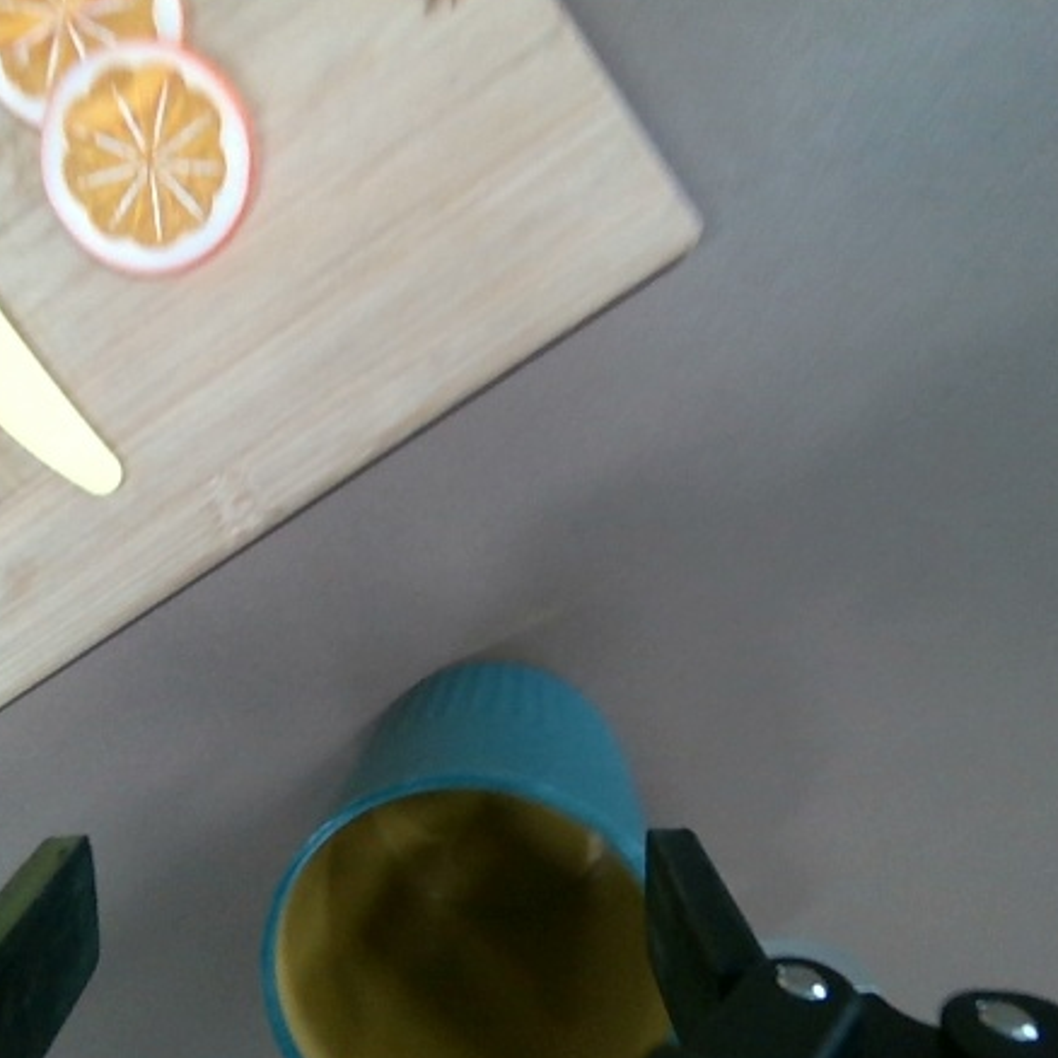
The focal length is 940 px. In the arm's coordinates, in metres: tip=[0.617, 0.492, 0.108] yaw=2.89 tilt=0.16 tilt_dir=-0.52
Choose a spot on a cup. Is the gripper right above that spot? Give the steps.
Cup: pixel (457, 926)
Going straight down, the gripper lands at: (390, 812)
Offset right in the image ≈ 0.004 m
Offset up in the image ≈ -0.060 m
Image right, in the arm's axes = (cos(yaw), sin(yaw)) = (cos(2.89), sin(2.89)) = (-0.969, 0.249)
Image up, in the arm's axes = (-sin(yaw), cos(yaw)) = (-0.249, -0.969)
Move = offset right * image right + offset up * image up = 0.004 * (-0.969, 0.249) + (-0.060) * (-0.249, -0.969) = (0.011, 0.059) m
Target = tip + move = (0.617, 0.492) + (0.011, 0.059) = (0.628, 0.551) m
Length of the move = sqrt(0.011^2 + 0.059^2) = 0.060 m
Lined up (within 0.02 m)? 0.060 >= 0.02, so no
